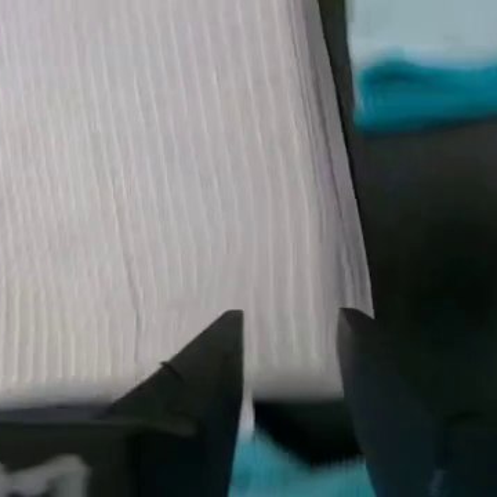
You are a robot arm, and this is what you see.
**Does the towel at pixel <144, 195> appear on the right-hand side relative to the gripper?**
No.

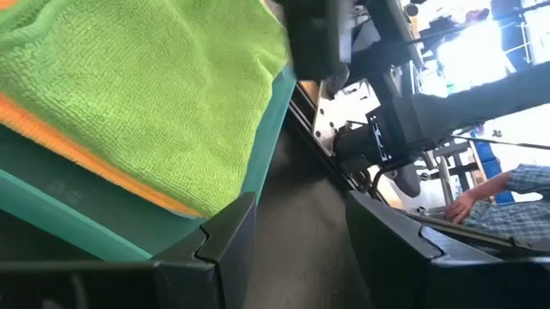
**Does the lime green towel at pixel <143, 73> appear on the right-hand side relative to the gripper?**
No.

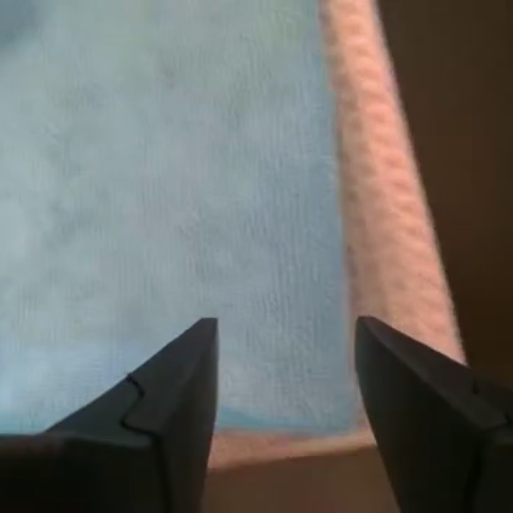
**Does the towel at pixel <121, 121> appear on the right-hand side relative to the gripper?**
No.

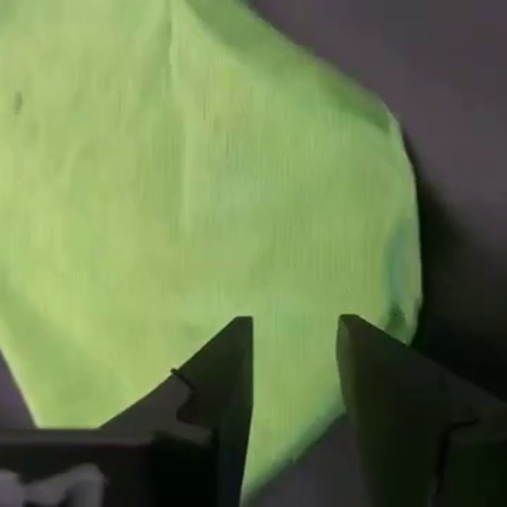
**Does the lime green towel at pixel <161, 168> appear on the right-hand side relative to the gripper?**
No.

